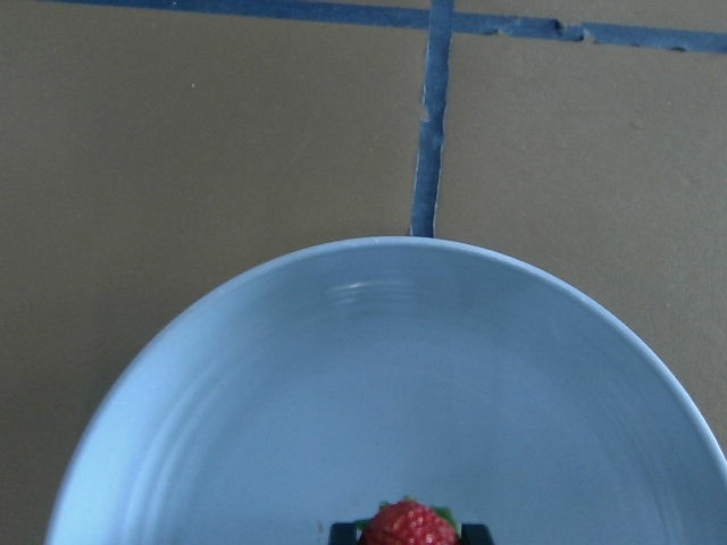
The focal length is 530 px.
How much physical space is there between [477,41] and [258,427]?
0.569 ft

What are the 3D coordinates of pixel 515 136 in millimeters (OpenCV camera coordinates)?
(59, -52, 206)

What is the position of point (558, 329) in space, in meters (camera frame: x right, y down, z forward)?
(0.063, 0.019, 0.171)

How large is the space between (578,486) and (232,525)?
114mm

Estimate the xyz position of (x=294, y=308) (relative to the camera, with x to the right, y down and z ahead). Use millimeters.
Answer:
(-24, 13, 176)

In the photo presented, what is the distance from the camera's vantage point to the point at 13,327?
0.632ft

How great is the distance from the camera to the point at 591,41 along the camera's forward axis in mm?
215

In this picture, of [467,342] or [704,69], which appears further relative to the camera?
[704,69]

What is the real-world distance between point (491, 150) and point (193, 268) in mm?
122

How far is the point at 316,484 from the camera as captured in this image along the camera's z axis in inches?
6.88

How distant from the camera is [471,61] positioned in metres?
0.214

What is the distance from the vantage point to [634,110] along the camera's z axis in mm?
207

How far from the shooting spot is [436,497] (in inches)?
6.79

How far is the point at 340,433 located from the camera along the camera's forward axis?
178 mm

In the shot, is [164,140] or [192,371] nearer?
[192,371]

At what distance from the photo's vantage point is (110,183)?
20.5cm

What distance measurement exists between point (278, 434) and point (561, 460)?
9.5 centimetres

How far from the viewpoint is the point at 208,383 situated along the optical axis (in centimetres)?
17.4

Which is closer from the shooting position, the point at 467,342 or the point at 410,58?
the point at 467,342

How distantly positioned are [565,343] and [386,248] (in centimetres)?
6.6

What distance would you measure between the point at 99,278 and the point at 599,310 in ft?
0.575
